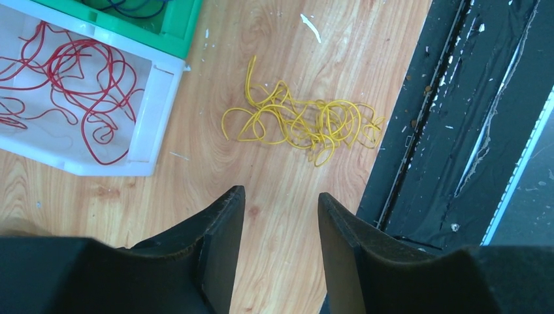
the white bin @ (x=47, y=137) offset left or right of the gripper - left by 21.6 centimeters
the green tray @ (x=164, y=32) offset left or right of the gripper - left by 10.5 centimeters
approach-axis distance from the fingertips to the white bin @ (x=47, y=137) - 9.4 centimeters
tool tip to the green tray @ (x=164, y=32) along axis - 15.7 centimeters
